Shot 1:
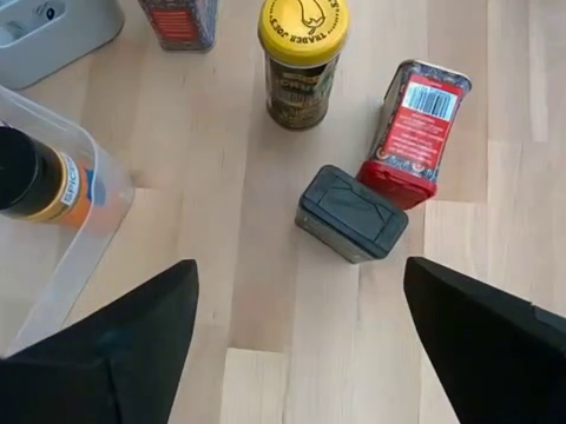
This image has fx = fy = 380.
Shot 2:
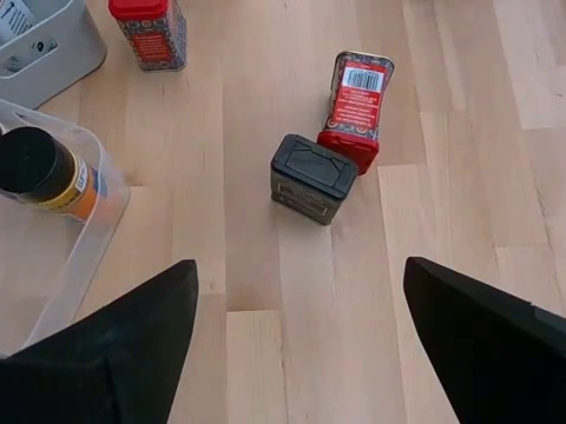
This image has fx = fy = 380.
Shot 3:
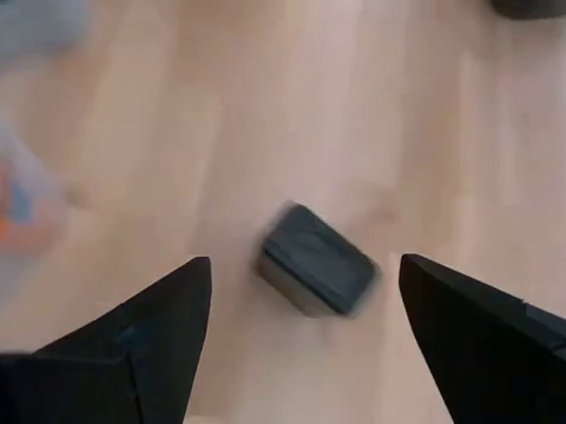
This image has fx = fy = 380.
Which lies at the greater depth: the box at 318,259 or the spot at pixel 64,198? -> The spot at pixel 64,198 is more distant.
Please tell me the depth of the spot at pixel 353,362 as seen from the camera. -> About 25.4 centimeters from the camera.
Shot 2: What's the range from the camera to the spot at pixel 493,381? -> Its depth is about 7.4 centimeters.
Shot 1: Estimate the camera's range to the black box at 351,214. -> The depth is 21.7 centimeters.
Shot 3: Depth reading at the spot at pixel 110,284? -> Around 24.7 centimeters.
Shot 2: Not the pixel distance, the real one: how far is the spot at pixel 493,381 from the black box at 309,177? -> Best guess: 20.4 centimeters.
